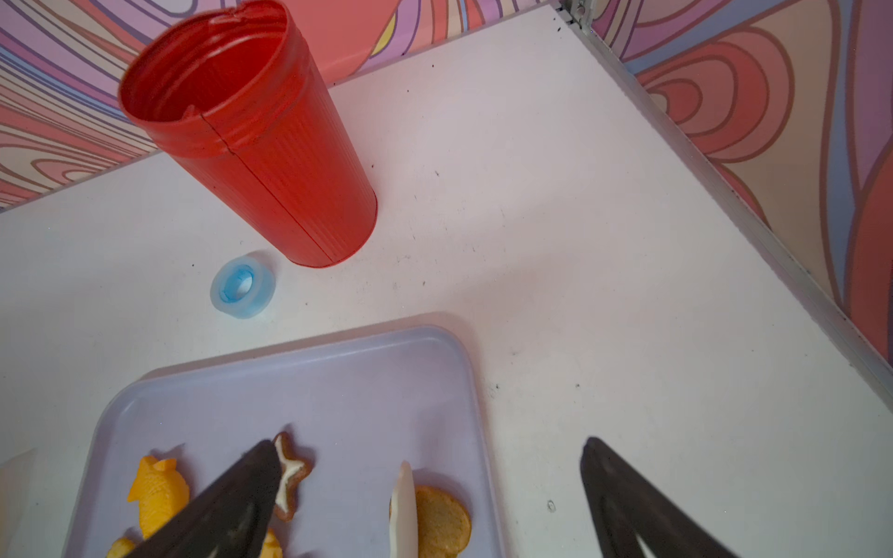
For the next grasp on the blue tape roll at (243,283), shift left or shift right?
left

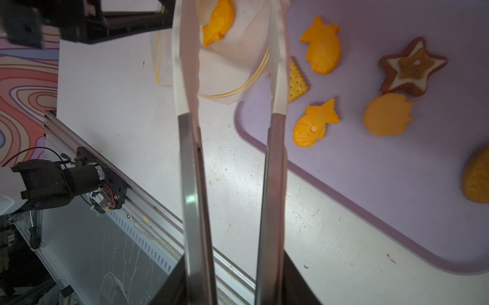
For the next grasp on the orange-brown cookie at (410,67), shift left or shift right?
right

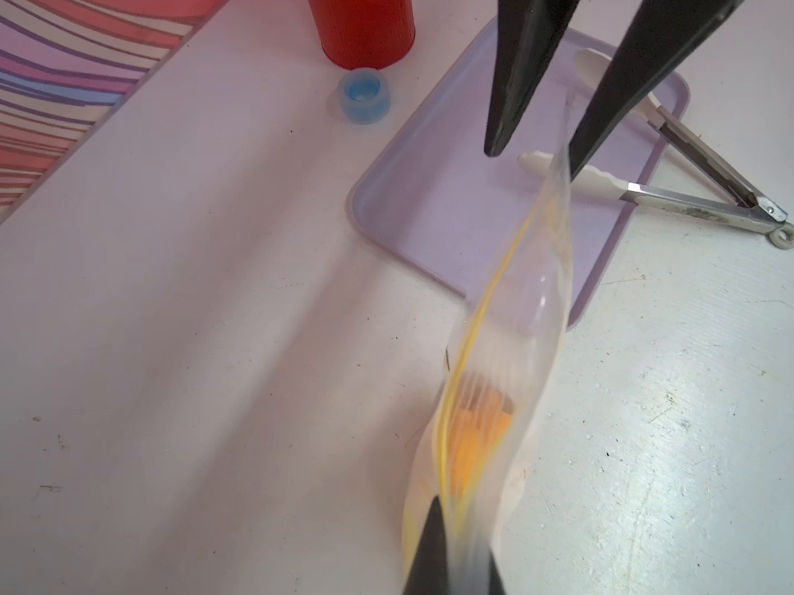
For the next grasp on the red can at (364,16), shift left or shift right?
left

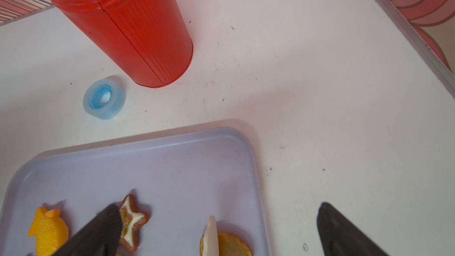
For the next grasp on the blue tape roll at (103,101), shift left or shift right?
left

